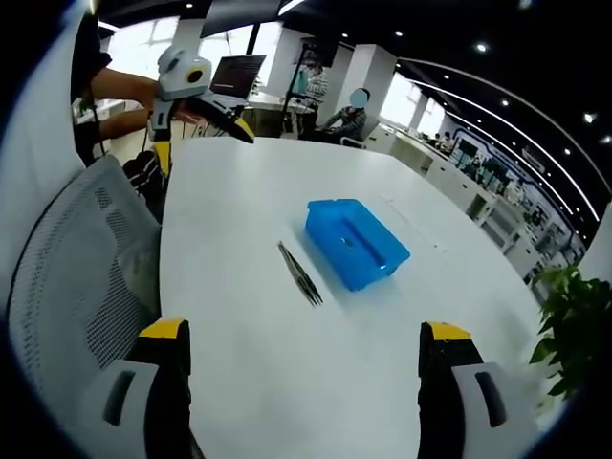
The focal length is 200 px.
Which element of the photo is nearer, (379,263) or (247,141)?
(247,141)

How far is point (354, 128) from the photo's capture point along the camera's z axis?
1941mm

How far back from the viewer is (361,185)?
1.992 feet

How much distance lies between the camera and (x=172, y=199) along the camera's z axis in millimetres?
335

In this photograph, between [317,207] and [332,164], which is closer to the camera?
[317,207]

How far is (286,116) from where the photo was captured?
6.903ft

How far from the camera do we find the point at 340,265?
30.2 cm

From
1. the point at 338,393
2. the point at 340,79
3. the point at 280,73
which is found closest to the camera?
the point at 338,393

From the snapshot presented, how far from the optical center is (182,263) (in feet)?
0.80

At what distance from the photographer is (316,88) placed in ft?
5.76

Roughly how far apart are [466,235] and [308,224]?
2.122 feet

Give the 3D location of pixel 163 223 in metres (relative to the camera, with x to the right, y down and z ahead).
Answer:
(-0.250, -0.018, 0.285)

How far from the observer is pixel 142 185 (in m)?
0.62

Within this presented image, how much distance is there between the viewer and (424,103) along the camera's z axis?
434.4 cm

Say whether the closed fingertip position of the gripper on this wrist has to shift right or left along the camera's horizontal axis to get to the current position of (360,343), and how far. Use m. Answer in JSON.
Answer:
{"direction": "right", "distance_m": 0.064}

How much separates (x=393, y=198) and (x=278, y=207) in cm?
39.9

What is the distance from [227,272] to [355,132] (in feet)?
7.12

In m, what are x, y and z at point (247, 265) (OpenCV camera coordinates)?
(-0.086, 0.045, 0.277)

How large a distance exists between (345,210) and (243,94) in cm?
71.2

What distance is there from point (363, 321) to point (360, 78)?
460.8 centimetres

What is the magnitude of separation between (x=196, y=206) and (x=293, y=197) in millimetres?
209

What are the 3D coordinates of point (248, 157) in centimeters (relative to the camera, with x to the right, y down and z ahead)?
(-17.8, -22.9, 55.6)

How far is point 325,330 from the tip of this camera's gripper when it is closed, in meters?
0.12

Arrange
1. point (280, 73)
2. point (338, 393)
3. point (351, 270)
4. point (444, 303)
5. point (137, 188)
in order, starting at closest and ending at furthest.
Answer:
point (338, 393), point (351, 270), point (444, 303), point (137, 188), point (280, 73)

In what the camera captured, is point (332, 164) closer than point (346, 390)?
No

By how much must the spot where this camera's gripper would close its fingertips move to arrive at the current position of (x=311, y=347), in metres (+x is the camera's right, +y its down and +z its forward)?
(0.000, 0.072, 0.085)

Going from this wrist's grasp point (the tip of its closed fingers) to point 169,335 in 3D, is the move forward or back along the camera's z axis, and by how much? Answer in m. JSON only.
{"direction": "back", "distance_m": 0.051}
